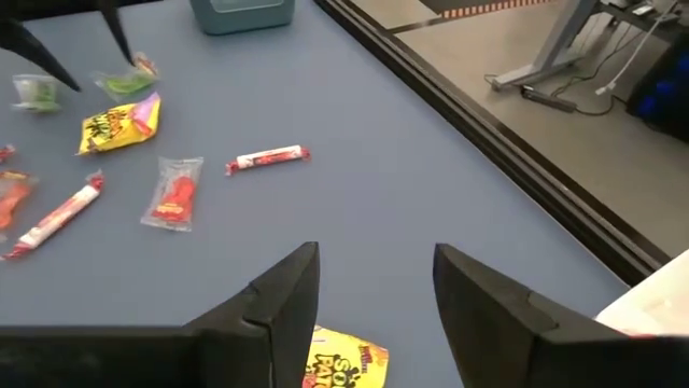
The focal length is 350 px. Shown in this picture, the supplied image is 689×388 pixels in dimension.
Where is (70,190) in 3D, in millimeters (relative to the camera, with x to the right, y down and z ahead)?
(-245, -4, 307)

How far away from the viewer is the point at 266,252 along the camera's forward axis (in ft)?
0.94

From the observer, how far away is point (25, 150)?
1.077ft

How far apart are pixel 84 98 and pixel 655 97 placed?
2.44 m

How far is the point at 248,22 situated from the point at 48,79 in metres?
0.24

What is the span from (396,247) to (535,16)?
301.0 cm

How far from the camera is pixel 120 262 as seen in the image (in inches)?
10.66

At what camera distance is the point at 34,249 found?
27.0 centimetres

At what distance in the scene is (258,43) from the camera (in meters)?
0.48

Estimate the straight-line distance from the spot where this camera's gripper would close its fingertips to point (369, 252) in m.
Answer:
0.19

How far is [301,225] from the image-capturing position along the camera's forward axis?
307 millimetres

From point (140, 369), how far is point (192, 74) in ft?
1.48

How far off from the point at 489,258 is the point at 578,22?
7.232ft

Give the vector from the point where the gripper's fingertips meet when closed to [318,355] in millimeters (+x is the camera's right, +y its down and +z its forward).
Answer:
(-30, 89, 125)

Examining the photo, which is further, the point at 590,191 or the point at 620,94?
the point at 620,94

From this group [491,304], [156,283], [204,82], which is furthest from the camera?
[204,82]

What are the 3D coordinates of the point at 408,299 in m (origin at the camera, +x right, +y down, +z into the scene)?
(0.049, 0.082, 0.275)

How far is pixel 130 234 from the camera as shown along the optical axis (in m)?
0.29

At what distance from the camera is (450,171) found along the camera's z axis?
14.32 inches

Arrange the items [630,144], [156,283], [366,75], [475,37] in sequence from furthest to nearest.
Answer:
[475,37], [630,144], [366,75], [156,283]

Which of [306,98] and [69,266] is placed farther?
[306,98]

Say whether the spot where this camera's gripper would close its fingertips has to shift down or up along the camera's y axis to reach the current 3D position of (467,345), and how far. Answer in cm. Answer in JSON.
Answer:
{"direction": "down", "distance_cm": 1.7}

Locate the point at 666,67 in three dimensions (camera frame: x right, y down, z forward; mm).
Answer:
(1622, -647, 1756)

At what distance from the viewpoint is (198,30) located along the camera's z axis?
48.2cm

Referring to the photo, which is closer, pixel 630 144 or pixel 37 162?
pixel 37 162

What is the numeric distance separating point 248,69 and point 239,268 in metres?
0.27

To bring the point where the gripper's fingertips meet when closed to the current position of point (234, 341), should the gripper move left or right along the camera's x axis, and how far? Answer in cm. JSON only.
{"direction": "left", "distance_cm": 2.5}
